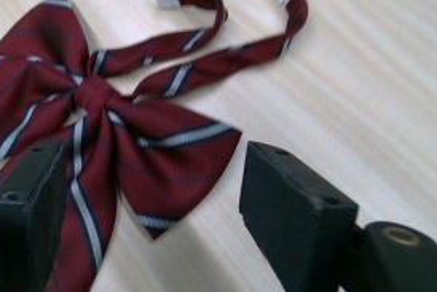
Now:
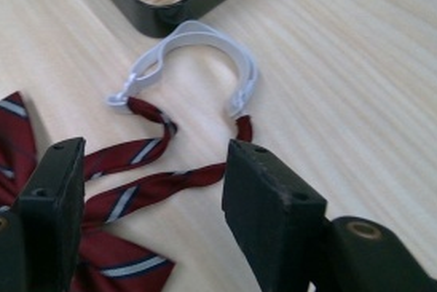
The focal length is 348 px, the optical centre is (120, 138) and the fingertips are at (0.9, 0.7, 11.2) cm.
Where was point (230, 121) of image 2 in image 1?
[279, 8]
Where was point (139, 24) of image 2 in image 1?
out of view
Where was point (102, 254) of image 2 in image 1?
[162, 123]
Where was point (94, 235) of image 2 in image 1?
[152, 106]
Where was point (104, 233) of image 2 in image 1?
[164, 102]
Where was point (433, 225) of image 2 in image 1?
out of view
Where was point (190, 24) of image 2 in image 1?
out of view
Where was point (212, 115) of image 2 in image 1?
[260, 5]
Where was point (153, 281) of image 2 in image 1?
[221, 149]
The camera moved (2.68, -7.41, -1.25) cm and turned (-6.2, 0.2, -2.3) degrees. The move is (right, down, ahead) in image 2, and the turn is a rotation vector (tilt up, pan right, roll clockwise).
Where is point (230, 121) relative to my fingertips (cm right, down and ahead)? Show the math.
In image 1: (279, 8)
Lens distortion: small
Without the rotation = (279, 8) rotated by (6.2, -0.2, 2.3) degrees = (291, -30)
Parallax in y = -30 - 121 = -151 px
Pixels from centre = -30 - 138 = -168 px
Depth = (focal length * move down - pixels from centre * move ahead) / parallax = (348 * (-7.41) - (-168) * (-1.25)) / (-151) = (-2578.68 - 210) / (-151) = -2788.68 / (-151) = 18.5 cm
Right of the camera = (x - centre x) * depth / focal length = (230 - 120) * 18.5 / 348 = 5.8 cm
Down from the camera = (y - centre y) * depth / focal length = (121 - 138) * 18.5 / 348 = -0.9 cm
Offset = (right, down, depth) - fingertips = (5.8, -0.9, 18.5) - (0.9, 0.7, 11.2) = (4.9, -1.6, 7.3) cm
Would closing now pinch that exact spot? no
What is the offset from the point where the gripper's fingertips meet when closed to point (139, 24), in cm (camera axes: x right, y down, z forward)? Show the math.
In image 1: out of view, so can't triangulate
Depth by eye ~ 19.3 cm
Right of the camera = (x - centre x) * depth / focal length = (139 - 120) * 19.3 / 348 = 1.1 cm
Down from the camera = (y - centre y) * depth / focal length = (24 - 138) * 19.3 / 348 = -6.3 cm
Offset = (right, down, depth) - fingertips = (1.1, -6.3, 19.3) - (0.9, 0.7, 11.2) = (0.2, -7.0, 8.1) cm
Would closing now pinch that exact spot? no
